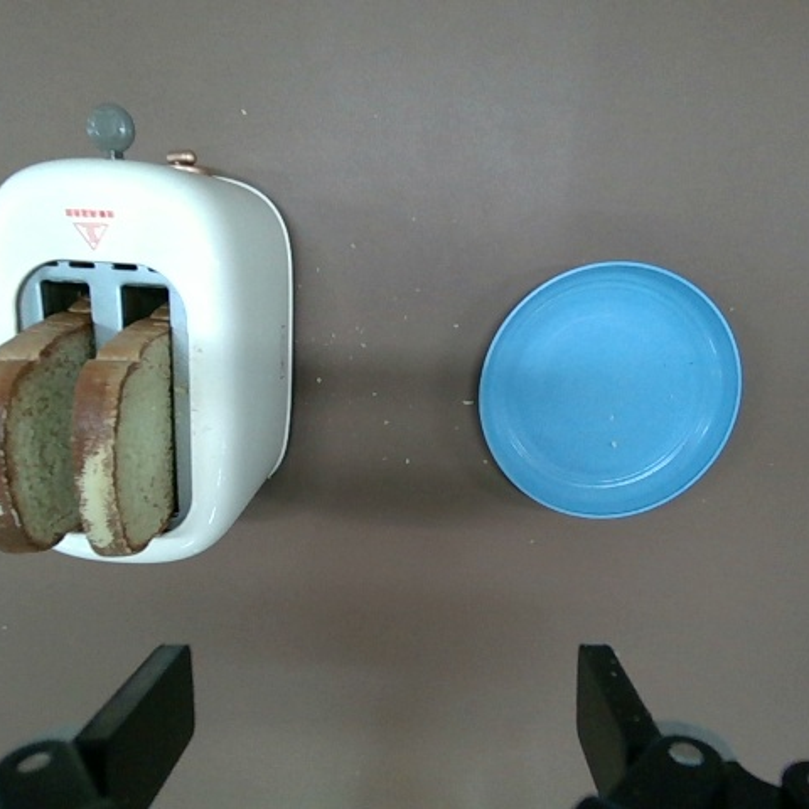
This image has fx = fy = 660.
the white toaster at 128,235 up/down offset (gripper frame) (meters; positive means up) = 0.136
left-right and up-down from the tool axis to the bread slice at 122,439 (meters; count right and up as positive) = -0.128, 0.038
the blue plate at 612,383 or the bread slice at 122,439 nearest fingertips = bread slice
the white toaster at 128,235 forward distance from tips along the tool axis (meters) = 0.174
